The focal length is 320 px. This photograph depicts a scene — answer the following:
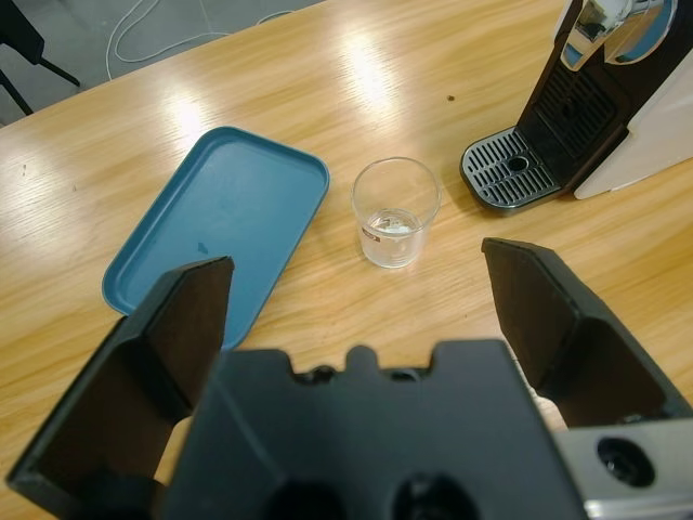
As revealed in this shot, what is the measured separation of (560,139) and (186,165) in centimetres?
38.7

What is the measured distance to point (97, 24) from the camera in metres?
1.648

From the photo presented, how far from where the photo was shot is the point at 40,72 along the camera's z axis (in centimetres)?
156.9

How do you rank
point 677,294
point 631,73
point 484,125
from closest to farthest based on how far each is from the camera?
1. point 631,73
2. point 677,294
3. point 484,125

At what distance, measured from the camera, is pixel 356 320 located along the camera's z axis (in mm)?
311

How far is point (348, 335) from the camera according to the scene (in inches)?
12.09

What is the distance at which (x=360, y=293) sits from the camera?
0.319 meters

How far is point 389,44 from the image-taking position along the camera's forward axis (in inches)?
16.43

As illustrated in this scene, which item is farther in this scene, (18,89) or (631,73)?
(18,89)

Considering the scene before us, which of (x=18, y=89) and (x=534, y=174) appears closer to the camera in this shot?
(x=534, y=174)

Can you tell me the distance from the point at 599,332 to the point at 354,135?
0.361 metres

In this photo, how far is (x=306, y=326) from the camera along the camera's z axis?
31.3 cm

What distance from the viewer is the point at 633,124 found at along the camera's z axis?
0.223 metres

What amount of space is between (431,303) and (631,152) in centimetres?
20.6

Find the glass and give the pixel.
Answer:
[395,211]

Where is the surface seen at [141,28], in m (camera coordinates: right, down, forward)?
(-1.084, -1.286, 1.600)

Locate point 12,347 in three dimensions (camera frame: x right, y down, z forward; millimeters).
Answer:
(-361, 70, 328)

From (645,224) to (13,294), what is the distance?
2.217 feet
